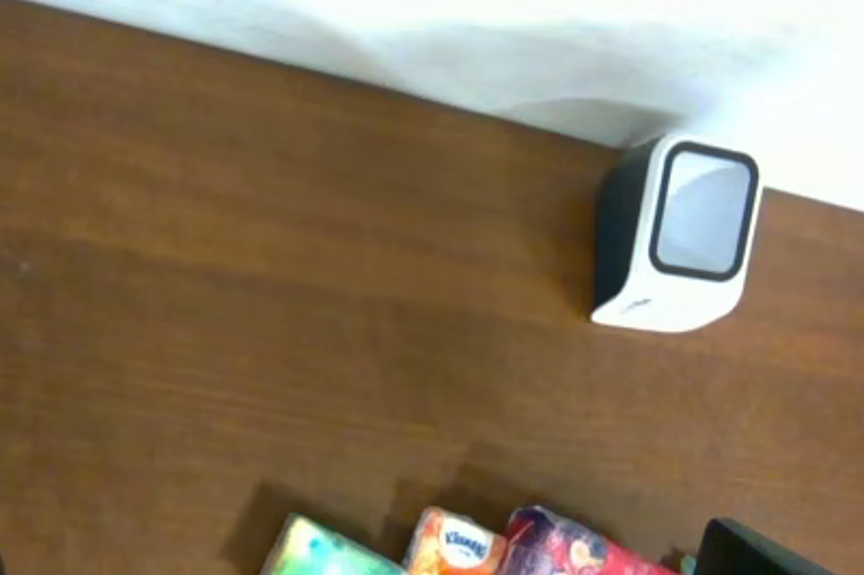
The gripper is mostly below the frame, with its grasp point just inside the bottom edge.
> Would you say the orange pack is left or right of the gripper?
right
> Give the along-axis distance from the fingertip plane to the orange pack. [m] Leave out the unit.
0.246
